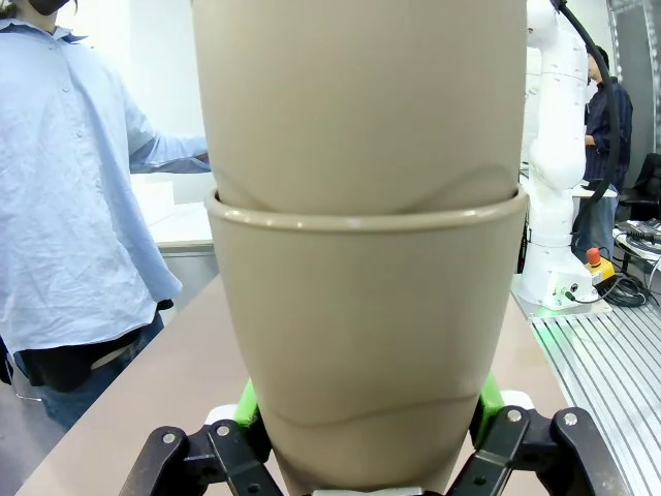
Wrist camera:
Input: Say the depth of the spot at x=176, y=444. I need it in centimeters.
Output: 9 centimeters
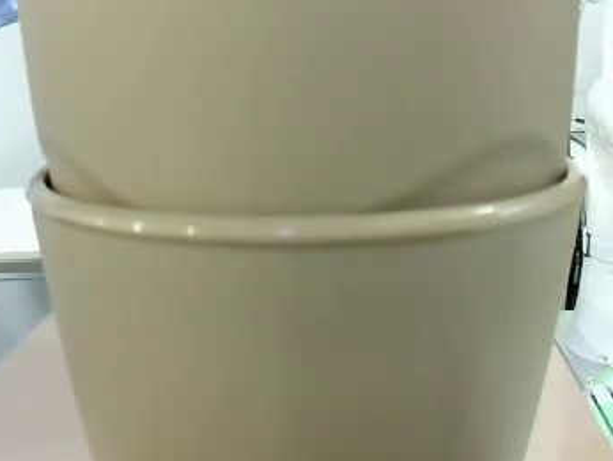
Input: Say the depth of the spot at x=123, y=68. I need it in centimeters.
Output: 6 centimeters
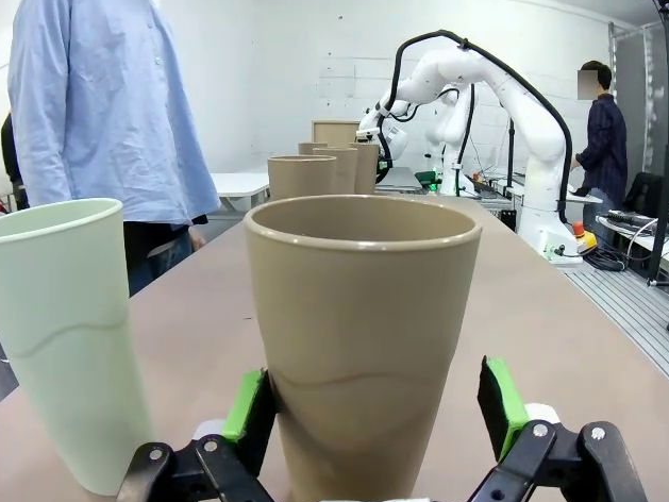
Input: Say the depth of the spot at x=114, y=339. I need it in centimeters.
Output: 16 centimeters
